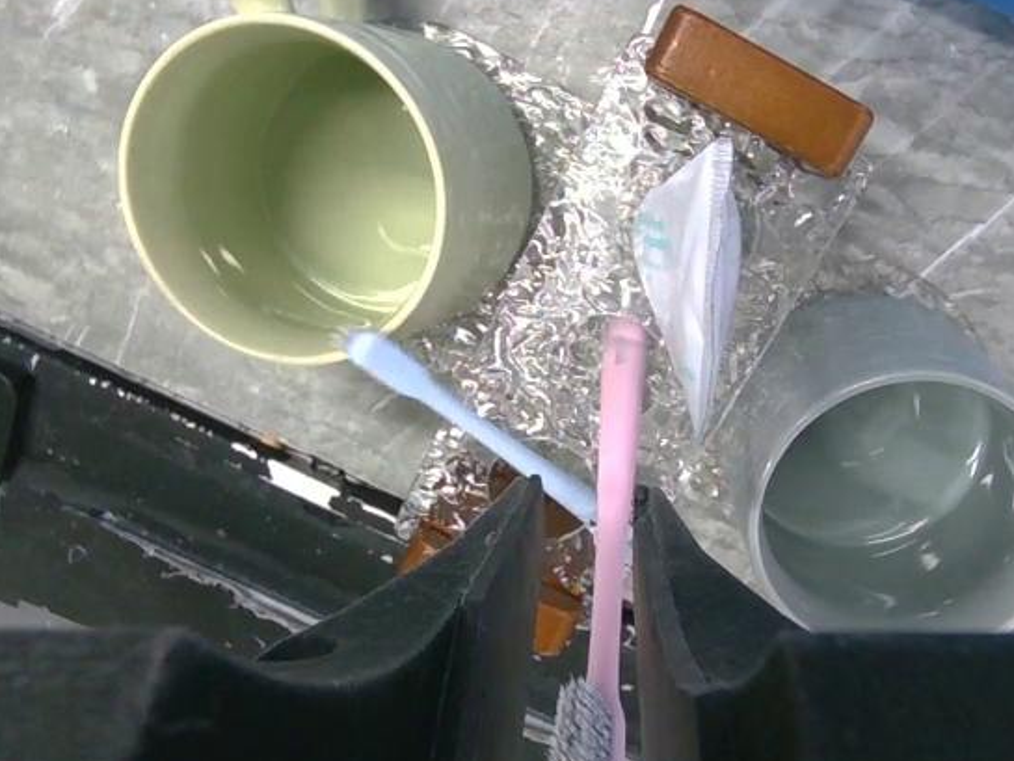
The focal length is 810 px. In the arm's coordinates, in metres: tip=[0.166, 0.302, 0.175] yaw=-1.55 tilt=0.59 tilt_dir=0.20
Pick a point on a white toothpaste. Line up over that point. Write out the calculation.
White toothpaste: pixel (691, 261)
Spot straight below the gripper: (655, 323)
Gap right in the picture ≈ 0.018 m
Gap up in the picture ≈ 0.044 m
Picture right, in the arm's axes = (cos(yaw), sin(yaw)) = (cos(-1.55), sin(-1.55)) = (0.021, -1.000)
Picture up, in the arm's axes = (-sin(yaw), cos(yaw)) = (1.000, 0.021)
Move = gap right * picture right + gap up * picture up = 0.018 * (0.021, -1.000) + 0.044 * (1.000, 0.021) = (0.044, -0.017) m
New position = tip + move = (0.166, 0.302) + (0.044, -0.017) = (0.210, 0.285) m
Distance to move = sqrt(0.044^2 + (-0.017)^2) = 0.047 m
Already lined up (within 0.02 m)? 0.047 >= 0.02, so no
